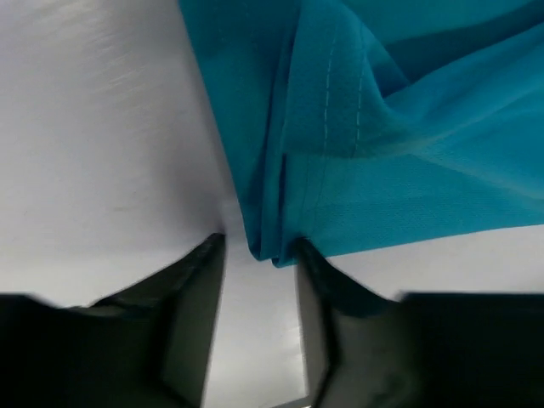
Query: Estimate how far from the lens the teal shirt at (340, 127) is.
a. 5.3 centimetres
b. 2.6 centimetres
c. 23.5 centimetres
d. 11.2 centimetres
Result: d
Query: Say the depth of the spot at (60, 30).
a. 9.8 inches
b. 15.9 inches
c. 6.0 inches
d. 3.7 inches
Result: d
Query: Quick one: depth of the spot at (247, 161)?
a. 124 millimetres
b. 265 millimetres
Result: a
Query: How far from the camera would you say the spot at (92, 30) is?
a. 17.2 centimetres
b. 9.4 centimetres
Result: b
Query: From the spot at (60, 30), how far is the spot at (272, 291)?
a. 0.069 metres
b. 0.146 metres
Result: b
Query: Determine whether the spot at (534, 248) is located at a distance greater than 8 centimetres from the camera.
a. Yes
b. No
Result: a
